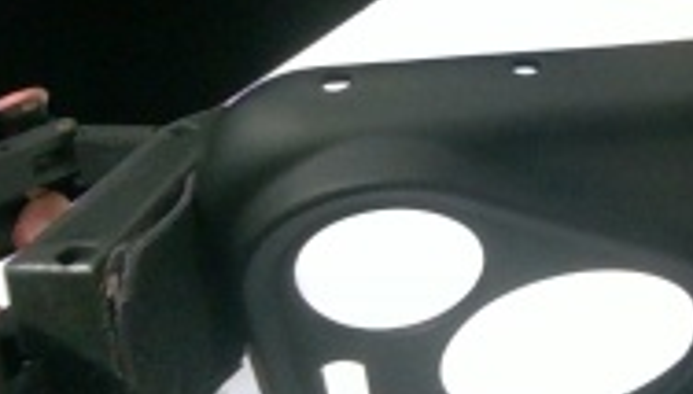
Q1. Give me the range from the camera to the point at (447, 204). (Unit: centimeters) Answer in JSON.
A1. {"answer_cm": 8}

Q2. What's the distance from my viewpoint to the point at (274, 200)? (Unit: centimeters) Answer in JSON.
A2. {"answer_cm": 8}

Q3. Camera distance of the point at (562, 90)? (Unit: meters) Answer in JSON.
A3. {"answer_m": 0.07}

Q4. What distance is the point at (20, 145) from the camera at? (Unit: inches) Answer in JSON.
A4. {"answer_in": 13}

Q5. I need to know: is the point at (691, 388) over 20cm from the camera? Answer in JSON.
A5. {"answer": false}

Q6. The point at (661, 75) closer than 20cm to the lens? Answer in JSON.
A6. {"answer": true}

